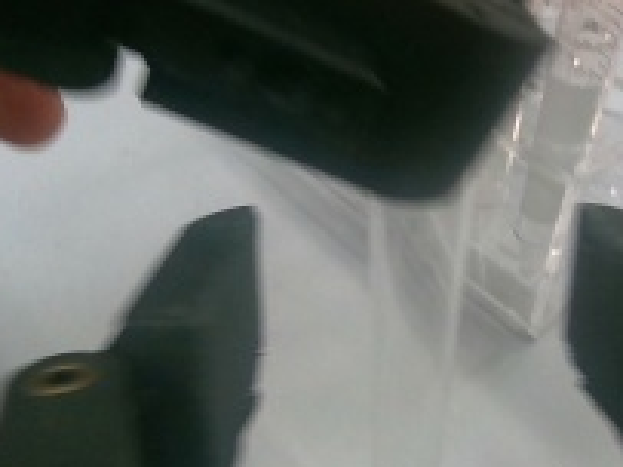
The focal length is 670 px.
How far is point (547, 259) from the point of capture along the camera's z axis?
20.2 cm

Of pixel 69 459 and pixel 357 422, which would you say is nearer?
pixel 69 459

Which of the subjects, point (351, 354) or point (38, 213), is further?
point (38, 213)

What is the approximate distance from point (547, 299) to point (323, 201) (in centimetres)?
9.6

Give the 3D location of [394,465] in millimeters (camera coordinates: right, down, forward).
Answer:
(24, 66, 184)

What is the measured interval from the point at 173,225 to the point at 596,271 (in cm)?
19.6

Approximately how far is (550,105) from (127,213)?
0.557 ft

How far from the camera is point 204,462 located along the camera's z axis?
7.6 cm

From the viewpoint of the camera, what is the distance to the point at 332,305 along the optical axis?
232 millimetres

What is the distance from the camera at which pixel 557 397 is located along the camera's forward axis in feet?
0.657

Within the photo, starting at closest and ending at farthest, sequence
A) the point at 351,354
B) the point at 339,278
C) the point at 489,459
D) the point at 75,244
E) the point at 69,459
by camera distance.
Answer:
the point at 69,459, the point at 489,459, the point at 351,354, the point at 339,278, the point at 75,244

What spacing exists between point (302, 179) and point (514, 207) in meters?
0.104

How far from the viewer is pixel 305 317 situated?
0.751 ft

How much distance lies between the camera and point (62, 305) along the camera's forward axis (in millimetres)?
240

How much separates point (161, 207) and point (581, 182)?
0.540 feet

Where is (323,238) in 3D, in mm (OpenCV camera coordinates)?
(5, 2, 254)

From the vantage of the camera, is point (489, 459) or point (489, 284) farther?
point (489, 284)

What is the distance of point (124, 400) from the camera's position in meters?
0.068

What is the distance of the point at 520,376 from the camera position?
206mm

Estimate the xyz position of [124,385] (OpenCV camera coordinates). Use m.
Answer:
(-0.019, 0.016, 0.070)

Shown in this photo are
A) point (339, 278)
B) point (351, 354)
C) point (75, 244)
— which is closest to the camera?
point (351, 354)

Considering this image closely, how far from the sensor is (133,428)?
0.068m

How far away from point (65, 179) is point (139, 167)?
1.18 inches
